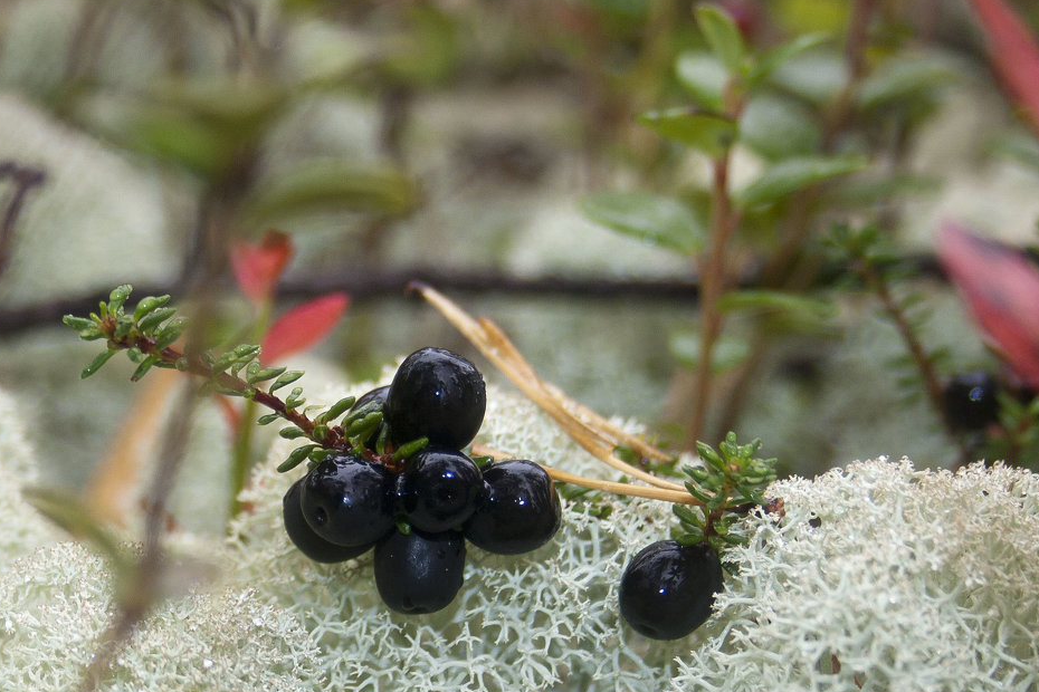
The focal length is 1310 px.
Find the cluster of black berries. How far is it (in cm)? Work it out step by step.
Pixel: (422, 490)
Edge pixels: (315, 559), (526, 460)
Apparent size = √((526 − 315)² + (559 − 460)²) = 233 px
Physical size ≈ 1.9 cm
Distance from the camera = focal length × physical size / apparent size = 1310 × 1.9 / 233 = 10.7 cm
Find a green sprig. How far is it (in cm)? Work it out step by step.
Pixel: (723, 491)
Edge pixels: (689, 545), (756, 438)
Apparent size = √((756 − 689)² + (545 − 438)²) = 126 px
Physical size ≈ 1.0 cm
Distance from the camera = focal length × physical size / apparent size = 1310 × 1.0 / 126 = 10.4 cm
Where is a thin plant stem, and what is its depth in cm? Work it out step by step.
Pixel: (711, 295)
Edge pixels: (692, 447), (726, 153)
Apparent size = √((726 − 692)² + (447 − 153)²) = 296 px
Physical size ≈ 3.3 cm
Distance from the camera = focal length × physical size / apparent size = 1310 × 3.3 / 296 = 14.6 cm
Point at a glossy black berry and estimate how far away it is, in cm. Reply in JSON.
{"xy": [669, 589], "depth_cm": 10.5}
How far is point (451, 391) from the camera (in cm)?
10.4
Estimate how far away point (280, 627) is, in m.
0.11
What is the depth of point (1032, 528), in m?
0.10
